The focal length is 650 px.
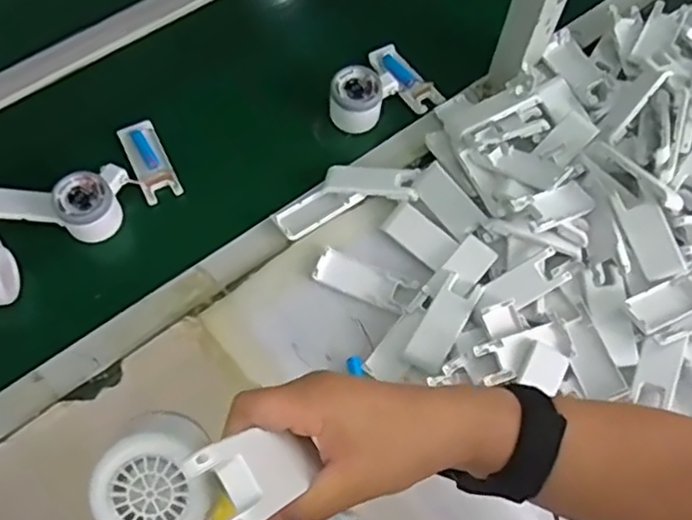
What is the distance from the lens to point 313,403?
31.2 centimetres

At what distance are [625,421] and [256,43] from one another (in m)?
0.741

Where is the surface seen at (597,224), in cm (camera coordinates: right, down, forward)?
(25.5, -3.5, 66.2)

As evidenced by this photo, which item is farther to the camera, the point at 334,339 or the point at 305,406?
the point at 334,339

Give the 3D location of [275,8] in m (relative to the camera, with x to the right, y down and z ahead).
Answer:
(-0.092, -0.330, 0.875)

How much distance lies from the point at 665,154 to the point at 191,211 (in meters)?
0.488

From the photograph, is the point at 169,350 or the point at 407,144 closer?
the point at 169,350

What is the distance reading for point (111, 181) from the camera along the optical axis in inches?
26.69

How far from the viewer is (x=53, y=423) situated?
1.963ft

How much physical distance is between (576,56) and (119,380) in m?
0.599

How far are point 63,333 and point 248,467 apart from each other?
1.566 feet

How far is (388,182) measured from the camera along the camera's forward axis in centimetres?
69.7

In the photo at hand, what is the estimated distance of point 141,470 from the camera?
0.313 m

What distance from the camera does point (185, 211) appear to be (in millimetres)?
712

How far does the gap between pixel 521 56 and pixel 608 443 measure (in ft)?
1.556

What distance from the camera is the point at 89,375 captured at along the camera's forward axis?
0.623 meters

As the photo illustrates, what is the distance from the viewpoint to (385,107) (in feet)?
2.506

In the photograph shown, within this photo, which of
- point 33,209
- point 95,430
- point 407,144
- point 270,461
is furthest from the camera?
point 407,144

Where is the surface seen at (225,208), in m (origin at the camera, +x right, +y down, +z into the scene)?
(-0.133, -0.056, 0.721)

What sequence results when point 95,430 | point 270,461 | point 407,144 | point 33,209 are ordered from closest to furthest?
point 270,461 → point 95,430 → point 33,209 → point 407,144

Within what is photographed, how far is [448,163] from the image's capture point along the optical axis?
0.700m

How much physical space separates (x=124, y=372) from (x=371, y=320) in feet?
0.808

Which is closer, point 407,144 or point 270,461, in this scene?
point 270,461
